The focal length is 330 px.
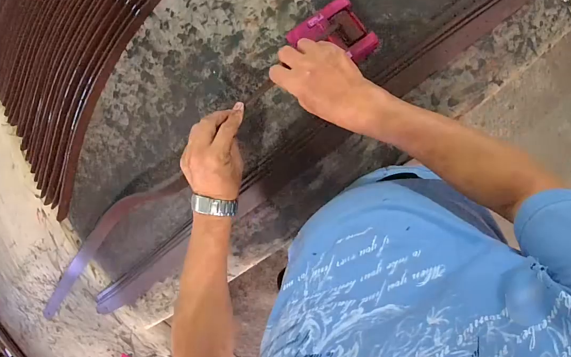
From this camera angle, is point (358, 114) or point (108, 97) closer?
point (358, 114)

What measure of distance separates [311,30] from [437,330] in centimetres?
41.8

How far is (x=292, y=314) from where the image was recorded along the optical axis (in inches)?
11.25

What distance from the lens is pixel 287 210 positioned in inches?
22.00

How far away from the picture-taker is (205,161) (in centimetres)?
39.4

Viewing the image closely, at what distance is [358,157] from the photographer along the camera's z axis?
521 millimetres

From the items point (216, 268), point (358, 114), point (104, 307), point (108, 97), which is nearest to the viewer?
point (358, 114)

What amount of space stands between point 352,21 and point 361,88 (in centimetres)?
15.8

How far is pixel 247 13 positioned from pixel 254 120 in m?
0.179

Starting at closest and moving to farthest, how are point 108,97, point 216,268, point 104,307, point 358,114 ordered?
1. point 358,114
2. point 216,268
3. point 108,97
4. point 104,307

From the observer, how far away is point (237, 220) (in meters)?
0.579

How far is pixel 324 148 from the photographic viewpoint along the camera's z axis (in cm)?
52.6

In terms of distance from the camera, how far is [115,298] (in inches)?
26.89

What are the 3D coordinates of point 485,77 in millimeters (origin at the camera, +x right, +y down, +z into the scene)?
(337, -168, 460)

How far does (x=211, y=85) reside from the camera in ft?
1.729

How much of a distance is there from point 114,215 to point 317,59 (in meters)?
0.527

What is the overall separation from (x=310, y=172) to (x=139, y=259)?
0.413 meters

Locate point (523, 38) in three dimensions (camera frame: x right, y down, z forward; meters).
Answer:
(0.420, -0.245, 0.426)

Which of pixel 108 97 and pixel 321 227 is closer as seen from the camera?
pixel 321 227

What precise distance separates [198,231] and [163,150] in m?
0.222

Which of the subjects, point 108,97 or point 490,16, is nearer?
point 490,16

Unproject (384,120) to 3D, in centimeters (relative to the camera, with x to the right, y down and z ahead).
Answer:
(10.8, -6.3, 34.4)

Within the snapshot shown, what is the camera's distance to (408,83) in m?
0.488
